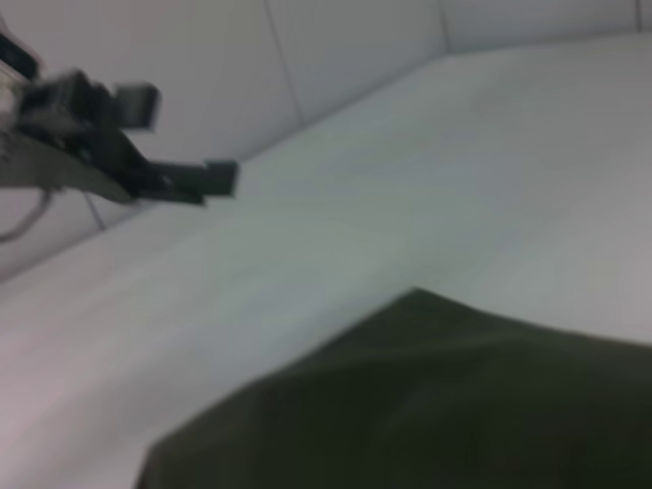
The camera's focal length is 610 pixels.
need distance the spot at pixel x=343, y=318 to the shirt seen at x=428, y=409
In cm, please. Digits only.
14.0
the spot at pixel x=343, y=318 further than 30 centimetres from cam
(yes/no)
Yes
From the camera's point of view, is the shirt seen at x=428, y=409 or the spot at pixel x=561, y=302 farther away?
spot at pixel x=561, y=302
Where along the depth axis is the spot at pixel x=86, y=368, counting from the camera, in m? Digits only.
0.533
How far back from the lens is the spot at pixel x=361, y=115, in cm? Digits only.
105.2
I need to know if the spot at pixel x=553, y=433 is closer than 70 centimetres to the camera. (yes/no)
Yes
